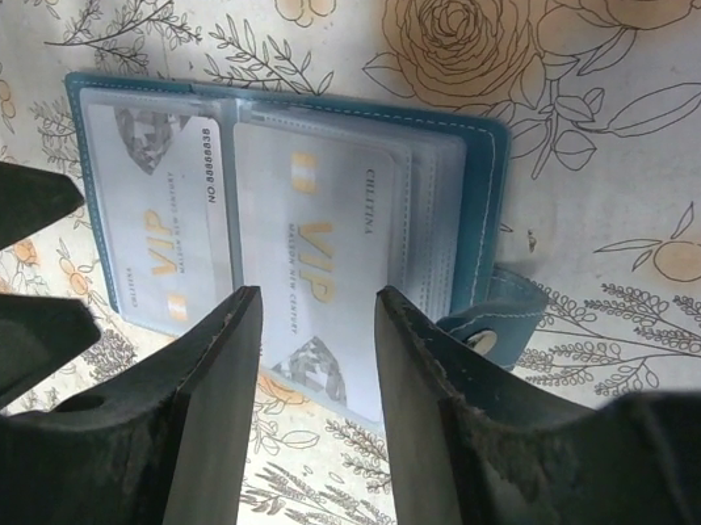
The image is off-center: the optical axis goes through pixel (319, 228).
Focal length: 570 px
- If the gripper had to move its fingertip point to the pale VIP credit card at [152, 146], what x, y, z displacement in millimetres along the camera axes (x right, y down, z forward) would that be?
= [-55, -46, 40]
